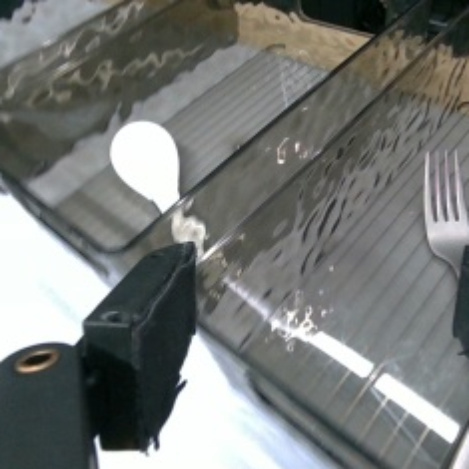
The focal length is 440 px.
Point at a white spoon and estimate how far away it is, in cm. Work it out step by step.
Pixel: (144, 150)
Opposite edges: (130, 186), (171, 138)
Size in the image = √((171 − 130)² + (186 − 138)²) = 63 px
Physical size ≈ 4.5 cm
Depth = focal length × physical size / size in the image = 440 × 4.5 / 63 = 31.4 cm
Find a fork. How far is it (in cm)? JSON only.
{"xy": [446, 214], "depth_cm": 25.2}
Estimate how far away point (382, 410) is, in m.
0.19
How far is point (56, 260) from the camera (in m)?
0.27
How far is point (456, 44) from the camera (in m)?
0.26
